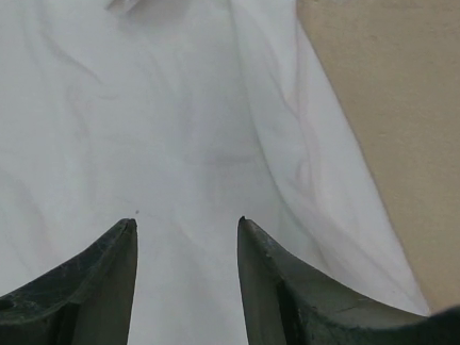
Camera view: the garment near (58,76) left or right of the gripper? Reply in plain English.

Easy: left.

Question for the scene: gripper goes 6.2 inches ahead in its facing direction — is the garment near (58,76) still beyond it?

No

